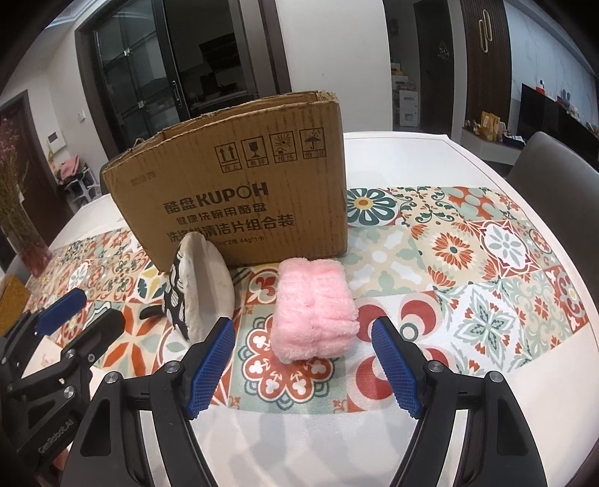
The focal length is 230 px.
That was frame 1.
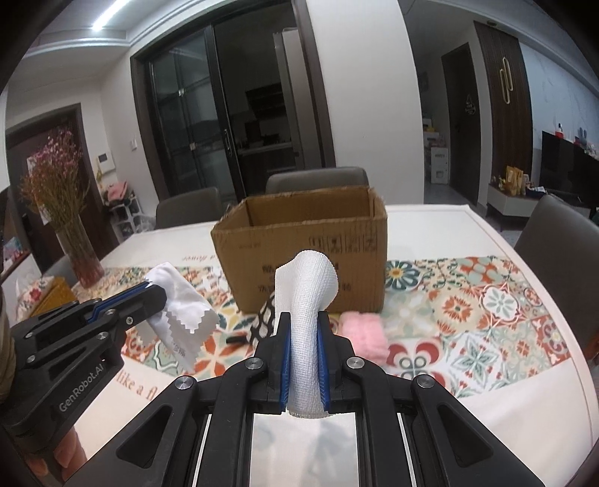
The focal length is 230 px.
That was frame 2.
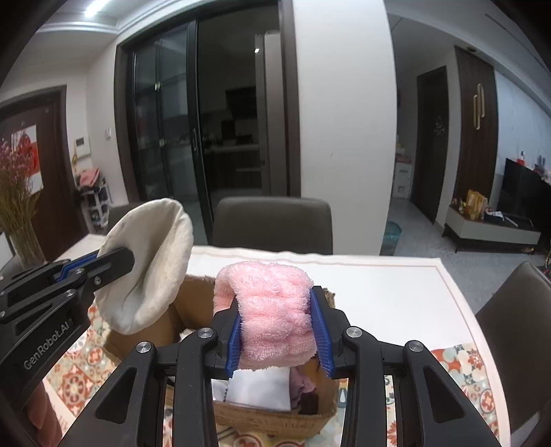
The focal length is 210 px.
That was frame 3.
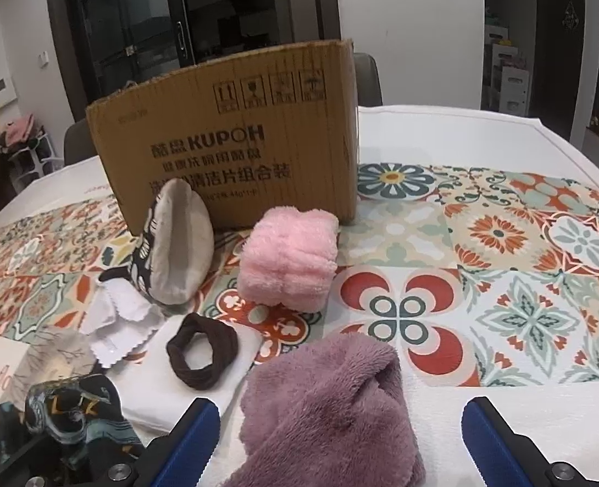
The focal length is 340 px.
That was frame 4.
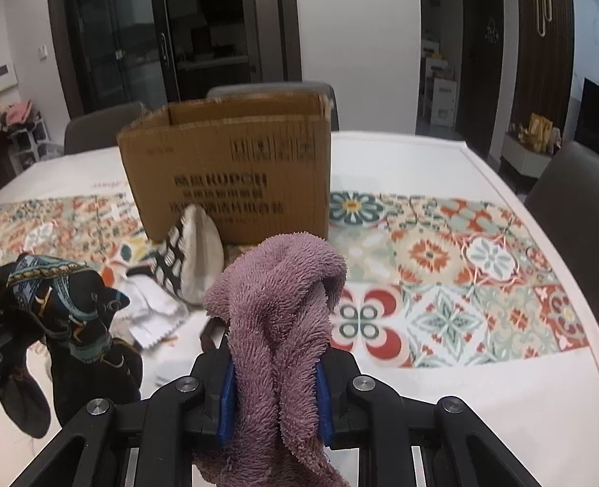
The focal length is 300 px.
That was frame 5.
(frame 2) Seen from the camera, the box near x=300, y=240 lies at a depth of 27.8 centimetres.
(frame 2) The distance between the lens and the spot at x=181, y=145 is 158.3 centimetres.
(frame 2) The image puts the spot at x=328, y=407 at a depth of 6.2 centimetres.
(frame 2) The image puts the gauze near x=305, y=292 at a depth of 10.9 centimetres.
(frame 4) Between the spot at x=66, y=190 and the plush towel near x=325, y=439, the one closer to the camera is the plush towel near x=325, y=439.
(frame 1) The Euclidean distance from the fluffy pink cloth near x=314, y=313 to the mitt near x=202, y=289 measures 9.8 centimetres.
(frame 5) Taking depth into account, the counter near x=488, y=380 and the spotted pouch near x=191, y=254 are 30.0 centimetres apart.
